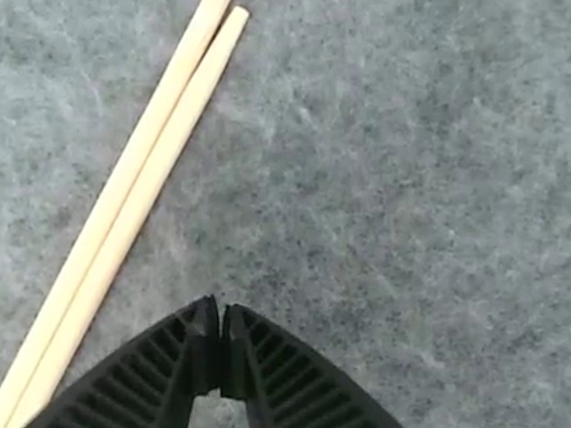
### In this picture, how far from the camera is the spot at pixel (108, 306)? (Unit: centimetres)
I'd say 13.6 cm.

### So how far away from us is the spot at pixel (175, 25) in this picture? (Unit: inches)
I'd estimate 5.4 in.

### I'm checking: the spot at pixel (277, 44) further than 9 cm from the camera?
Yes

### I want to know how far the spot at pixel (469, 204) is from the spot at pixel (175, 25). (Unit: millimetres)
~77 mm

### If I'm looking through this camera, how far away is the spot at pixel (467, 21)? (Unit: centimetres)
Somewhere near 13.7 cm.

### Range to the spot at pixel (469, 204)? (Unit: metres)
0.136 m, roughly.

